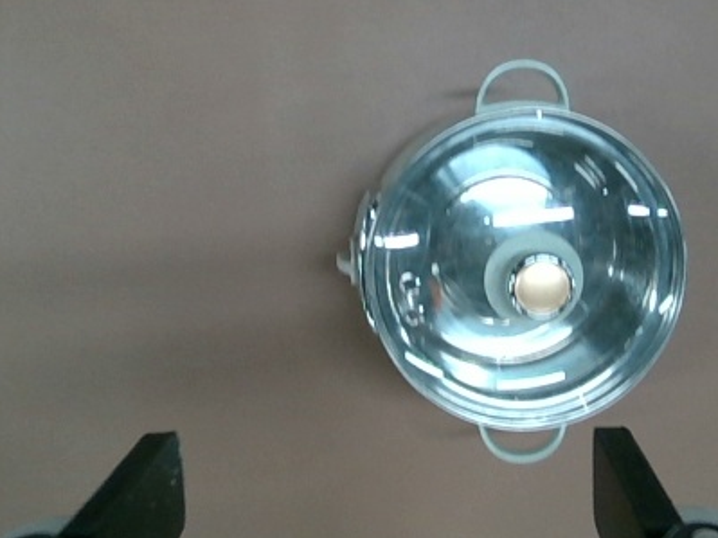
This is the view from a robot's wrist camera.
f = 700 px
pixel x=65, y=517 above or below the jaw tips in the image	below
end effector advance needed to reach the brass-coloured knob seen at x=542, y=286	29.5 centimeters
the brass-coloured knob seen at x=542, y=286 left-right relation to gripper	right
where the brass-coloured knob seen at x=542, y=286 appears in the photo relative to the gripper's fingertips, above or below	above
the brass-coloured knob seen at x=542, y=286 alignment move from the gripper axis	right 8.5 centimeters; down 4.0 centimeters
